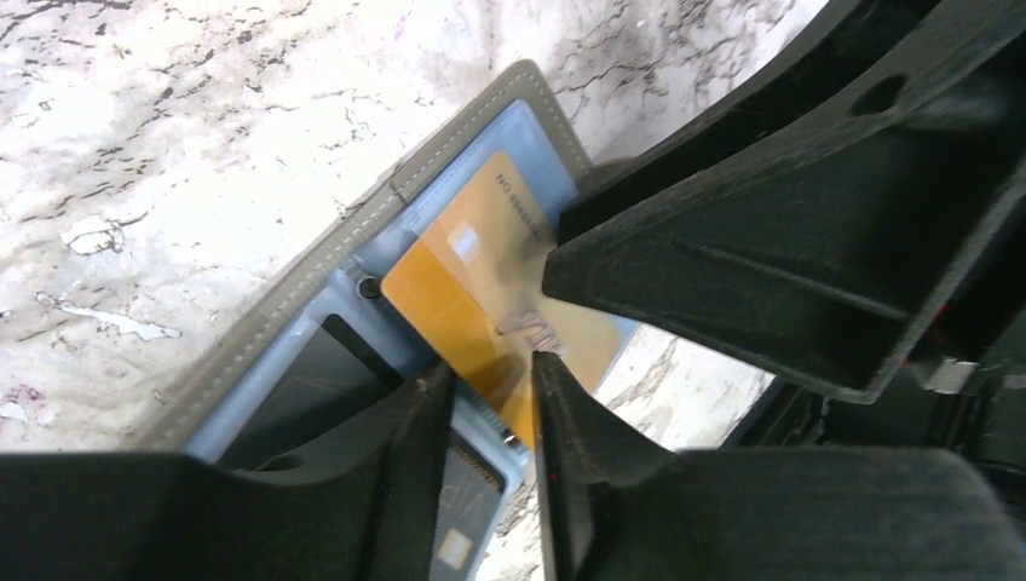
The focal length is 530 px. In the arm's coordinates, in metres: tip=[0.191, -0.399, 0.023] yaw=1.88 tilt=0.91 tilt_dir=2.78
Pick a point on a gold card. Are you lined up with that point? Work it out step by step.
Gold card: at (461, 285)
Where the gripper would land if it went straight down: (486, 359)
Offset right in the picture ≈ -0.008 m
Offset up in the picture ≈ 0.022 m
Picture right, in the arm's axes = (cos(yaw), sin(yaw)) = (cos(1.88), sin(1.88)) = (-0.304, 0.953)
Picture up, in the arm's axes = (-sin(yaw), cos(yaw)) = (-0.953, -0.304)
Move = offset right · picture right + offset up · picture up = -0.008 · (-0.304, 0.953) + 0.022 · (-0.953, -0.304) = (-0.019, -0.014) m
Target = tip + move = (0.191, -0.399) + (-0.019, -0.014) = (0.172, -0.413) m
Distance to move = √((-0.019)² + (-0.014)²) = 0.024 m
Lined up (within 0.02 m)? 0.024 ≥ 0.02, so no
